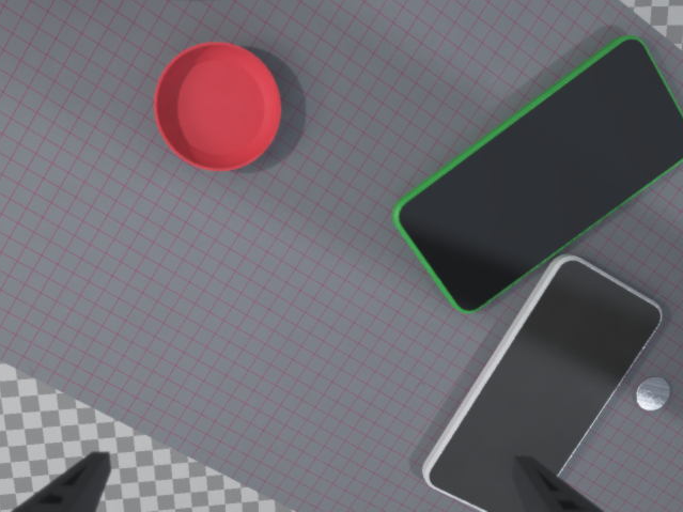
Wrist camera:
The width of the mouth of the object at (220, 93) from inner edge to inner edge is 0.057m.
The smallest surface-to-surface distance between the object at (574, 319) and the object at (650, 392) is 0.016m.
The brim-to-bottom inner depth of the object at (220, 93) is 0.010m.
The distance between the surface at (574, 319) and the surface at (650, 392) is 0.074m.
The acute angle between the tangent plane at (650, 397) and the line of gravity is 90 degrees.
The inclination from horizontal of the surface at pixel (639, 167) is 0 degrees.
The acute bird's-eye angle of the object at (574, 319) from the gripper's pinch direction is 61 degrees.
